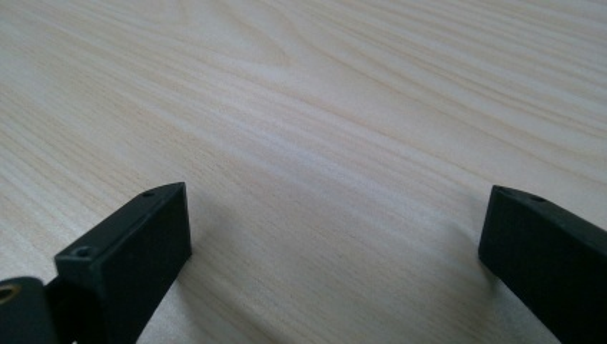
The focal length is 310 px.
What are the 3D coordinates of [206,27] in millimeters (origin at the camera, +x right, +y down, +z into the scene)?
(-46, -68, 147)

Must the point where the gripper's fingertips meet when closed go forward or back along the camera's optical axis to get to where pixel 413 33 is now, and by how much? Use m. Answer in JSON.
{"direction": "forward", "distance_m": 0.032}

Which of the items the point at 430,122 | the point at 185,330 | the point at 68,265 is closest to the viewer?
the point at 68,265

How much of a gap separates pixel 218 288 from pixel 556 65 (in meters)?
0.164

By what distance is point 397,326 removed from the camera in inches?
3.48

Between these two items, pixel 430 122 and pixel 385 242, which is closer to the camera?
pixel 385 242

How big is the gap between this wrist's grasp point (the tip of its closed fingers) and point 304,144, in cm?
1.9

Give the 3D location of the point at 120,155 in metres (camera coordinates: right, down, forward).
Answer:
(-0.067, -0.006, 0.115)

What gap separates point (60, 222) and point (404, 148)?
12.2 cm

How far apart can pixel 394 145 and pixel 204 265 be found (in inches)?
3.08

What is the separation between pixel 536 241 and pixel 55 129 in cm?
15.9

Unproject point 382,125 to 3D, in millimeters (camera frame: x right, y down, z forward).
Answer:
(31, -18, 121)

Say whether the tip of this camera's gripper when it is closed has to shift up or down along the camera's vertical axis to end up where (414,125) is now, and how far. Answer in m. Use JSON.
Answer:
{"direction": "up", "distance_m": 0.025}

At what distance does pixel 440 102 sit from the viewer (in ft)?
0.412

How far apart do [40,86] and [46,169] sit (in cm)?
4.3

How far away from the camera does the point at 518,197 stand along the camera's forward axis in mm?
73

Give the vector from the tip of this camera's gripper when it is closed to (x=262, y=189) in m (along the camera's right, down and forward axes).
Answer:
(-0.023, 0.000, -0.004)

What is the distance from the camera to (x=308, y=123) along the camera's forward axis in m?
0.121

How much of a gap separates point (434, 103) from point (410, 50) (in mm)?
31

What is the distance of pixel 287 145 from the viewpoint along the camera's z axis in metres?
0.117

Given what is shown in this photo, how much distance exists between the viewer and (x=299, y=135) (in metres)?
0.119

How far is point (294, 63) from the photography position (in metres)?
0.136

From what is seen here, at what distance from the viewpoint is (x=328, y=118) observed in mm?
122

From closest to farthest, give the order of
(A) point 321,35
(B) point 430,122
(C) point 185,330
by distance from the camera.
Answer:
(C) point 185,330 → (B) point 430,122 → (A) point 321,35

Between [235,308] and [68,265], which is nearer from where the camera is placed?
[68,265]

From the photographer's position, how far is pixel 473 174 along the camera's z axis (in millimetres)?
111

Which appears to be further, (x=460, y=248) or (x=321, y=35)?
(x=321, y=35)
